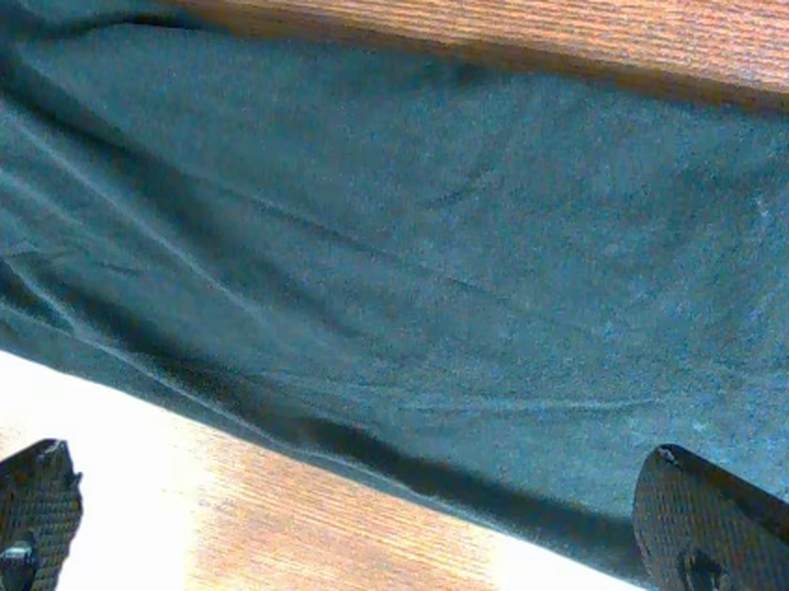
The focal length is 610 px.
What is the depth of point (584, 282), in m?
0.227
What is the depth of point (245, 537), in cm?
30.3
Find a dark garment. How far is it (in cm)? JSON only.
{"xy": [463, 274], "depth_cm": 23.9}
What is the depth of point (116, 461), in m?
0.312
